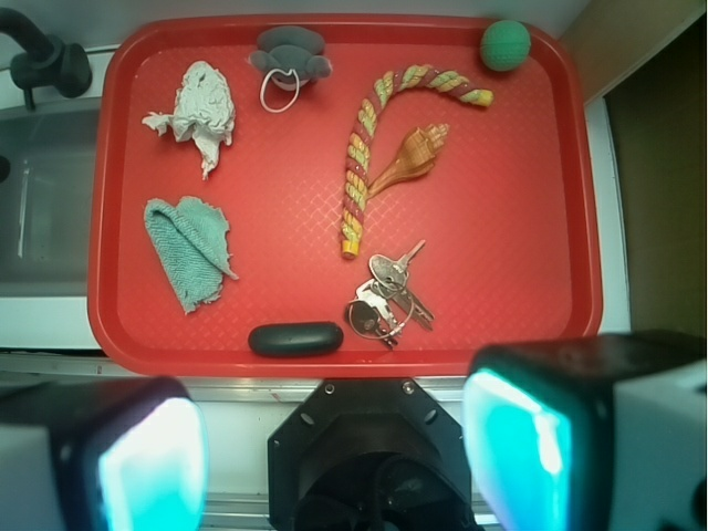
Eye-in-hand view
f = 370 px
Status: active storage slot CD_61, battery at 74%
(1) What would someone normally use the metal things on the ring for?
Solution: Opening locks
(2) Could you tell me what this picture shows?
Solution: A red tray holding several small items, including keys, a crumpled white paper or tissue, a teal cloth, a twisted cane shape and a green ball, with parts of a gripper at the bottom edge.
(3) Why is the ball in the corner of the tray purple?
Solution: It isn't purple; it's green.
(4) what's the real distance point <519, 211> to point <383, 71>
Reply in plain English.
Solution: Between point <519, 211> and point <383, 71>, the distance is 16.7cm.
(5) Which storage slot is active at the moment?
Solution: CD_61
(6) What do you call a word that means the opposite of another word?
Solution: An antonym
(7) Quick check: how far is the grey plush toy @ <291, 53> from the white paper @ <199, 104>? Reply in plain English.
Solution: The grey plush toy @ <291, 53> and the white paper @ <199, 104> sit about 8.0cm from each other.
